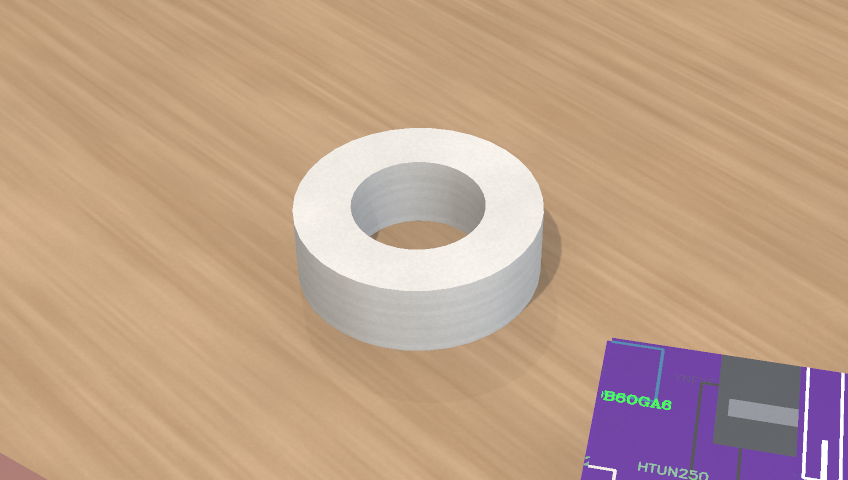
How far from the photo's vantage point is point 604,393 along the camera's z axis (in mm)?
294

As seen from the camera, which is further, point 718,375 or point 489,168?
point 489,168

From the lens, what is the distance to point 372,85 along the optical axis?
1.369 ft

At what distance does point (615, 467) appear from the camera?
280 millimetres

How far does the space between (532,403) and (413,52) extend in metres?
0.139

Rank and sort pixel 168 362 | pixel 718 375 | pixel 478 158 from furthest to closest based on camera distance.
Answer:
1. pixel 478 158
2. pixel 168 362
3. pixel 718 375

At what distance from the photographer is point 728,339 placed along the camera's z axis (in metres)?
0.341

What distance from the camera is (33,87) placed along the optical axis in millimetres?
419

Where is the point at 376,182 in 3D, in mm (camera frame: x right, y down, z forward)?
(-12, -14, 360)

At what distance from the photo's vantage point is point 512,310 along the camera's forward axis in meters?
0.345

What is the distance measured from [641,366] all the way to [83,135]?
0.587 feet

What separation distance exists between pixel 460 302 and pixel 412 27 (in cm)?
13.3

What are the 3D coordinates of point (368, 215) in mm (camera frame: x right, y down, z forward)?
(-14, -6, 365)

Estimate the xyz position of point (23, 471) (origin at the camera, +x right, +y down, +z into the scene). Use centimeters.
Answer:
(-7.7, 4.4, 28.3)

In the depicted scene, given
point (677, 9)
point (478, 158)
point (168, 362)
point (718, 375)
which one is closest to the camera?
point (718, 375)

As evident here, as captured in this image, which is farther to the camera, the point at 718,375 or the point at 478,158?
the point at 478,158

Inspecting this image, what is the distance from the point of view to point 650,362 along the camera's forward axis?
30.1cm

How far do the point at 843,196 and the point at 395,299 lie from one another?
12.7cm

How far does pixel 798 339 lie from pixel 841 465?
0.065m

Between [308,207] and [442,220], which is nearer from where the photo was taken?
[308,207]

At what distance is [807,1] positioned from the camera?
447 mm

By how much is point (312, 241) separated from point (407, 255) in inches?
0.89

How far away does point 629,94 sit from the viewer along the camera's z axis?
0.413m
